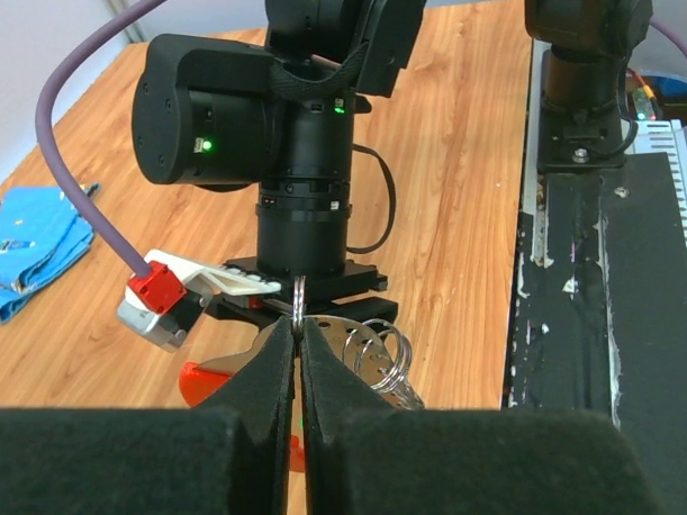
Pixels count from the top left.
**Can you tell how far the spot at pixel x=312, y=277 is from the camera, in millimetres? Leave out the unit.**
283

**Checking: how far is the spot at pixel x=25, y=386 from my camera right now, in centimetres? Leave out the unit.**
43.3

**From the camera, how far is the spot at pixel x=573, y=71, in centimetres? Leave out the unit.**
45.9

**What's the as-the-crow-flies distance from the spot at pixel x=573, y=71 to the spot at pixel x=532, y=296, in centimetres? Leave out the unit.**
21.9

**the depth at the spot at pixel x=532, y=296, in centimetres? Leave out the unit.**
39.3

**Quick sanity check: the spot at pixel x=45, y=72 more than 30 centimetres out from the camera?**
Yes.

